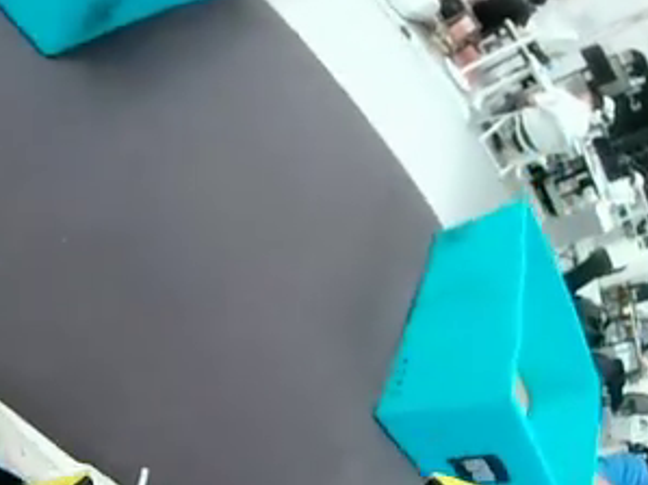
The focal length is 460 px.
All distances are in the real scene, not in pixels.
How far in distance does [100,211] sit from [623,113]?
648.0 cm

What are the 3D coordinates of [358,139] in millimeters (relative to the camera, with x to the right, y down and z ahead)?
(44, -128, 554)

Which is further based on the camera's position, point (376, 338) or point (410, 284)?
point (410, 284)

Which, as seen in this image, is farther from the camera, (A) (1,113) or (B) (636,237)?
(B) (636,237)

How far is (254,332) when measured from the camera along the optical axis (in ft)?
1.103

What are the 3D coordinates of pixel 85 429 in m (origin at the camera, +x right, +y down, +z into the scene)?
(-0.135, 0.105, 0.218)

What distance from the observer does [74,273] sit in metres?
0.248

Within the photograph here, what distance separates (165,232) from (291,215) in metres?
0.133

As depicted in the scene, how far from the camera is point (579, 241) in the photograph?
13.342 ft

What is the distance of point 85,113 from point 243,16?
0.874 ft

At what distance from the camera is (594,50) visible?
4726 mm

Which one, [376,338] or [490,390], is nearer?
[490,390]

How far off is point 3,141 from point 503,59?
5.105 m

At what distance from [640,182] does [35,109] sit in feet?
21.660

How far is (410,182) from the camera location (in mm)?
615

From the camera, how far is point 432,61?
362.2 centimetres

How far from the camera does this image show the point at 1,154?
234mm

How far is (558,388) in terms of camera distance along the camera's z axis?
677 millimetres

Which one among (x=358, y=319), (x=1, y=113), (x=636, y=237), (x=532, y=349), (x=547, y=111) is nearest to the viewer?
(x=1, y=113)

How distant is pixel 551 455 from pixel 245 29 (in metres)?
0.727

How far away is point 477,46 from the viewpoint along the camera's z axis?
447.7 cm

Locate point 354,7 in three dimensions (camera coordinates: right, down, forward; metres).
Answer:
(0.254, -1.639, 2.872)

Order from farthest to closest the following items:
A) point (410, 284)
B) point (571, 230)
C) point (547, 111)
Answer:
point (571, 230) > point (547, 111) > point (410, 284)
